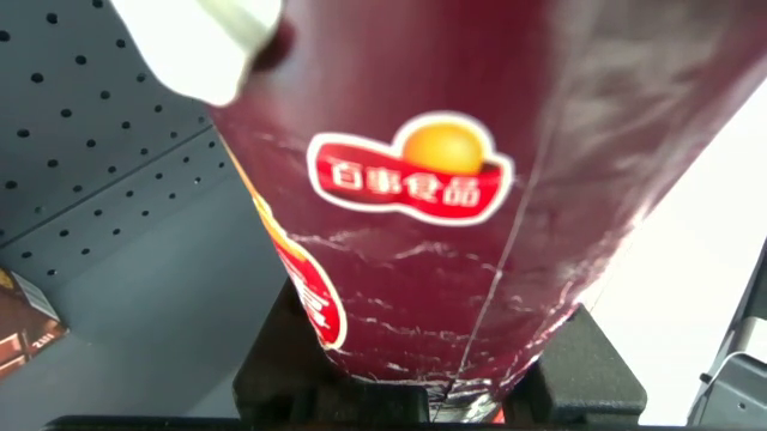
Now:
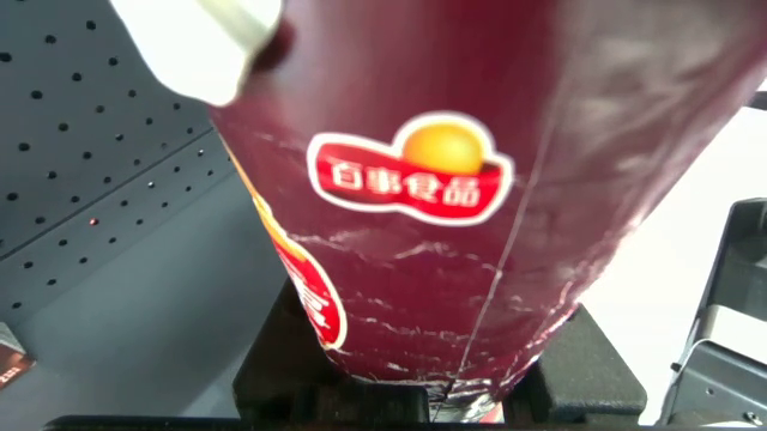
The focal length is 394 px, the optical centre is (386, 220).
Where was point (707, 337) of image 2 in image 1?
[742, 350]
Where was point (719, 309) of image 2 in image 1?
[757, 321]
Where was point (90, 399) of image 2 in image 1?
[121, 370]
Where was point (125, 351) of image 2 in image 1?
[155, 325]
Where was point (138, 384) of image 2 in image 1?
[168, 359]
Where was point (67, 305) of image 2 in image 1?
[99, 275]
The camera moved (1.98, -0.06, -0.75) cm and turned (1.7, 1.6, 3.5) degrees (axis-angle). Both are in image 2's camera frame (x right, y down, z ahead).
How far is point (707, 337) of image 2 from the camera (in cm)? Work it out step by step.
Match in image 1: (742, 350)
Lens distortion: small
Without the rotation = (742, 350) rotated by (-1.7, -1.6, -3.5) degrees = (733, 338)
Disparity in x = 733 - 707 = 26 px
Pixels from centre = 733 - 386 = 347 px
Depth = (focal length · move right - pixels from centre · move ahead) / disparity = (394 · 1.98 - 347 · (-0.75)) / 26 = (780.12 - (-260.25)) / 26 = 1040.37 / 26 = 40.0 cm
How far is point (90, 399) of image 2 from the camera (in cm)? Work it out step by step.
Match in image 1: (121, 370)
Lens distortion: small
Without the rotation = (121, 370) rotated by (-1.7, -1.6, -3.5) degrees = (112, 403)
Disparity in x = 112 - 90 = 22 px
Pixels from centre = 112 - 386 = -274 px
Depth = (focal length · move right - pixels from centre · move ahead) / disparity = (394 · 1.98 - (-274) · (-0.75)) / 22 = (780.12 - 205.5) / 22 = 574.62 / 22 = 26.1 cm
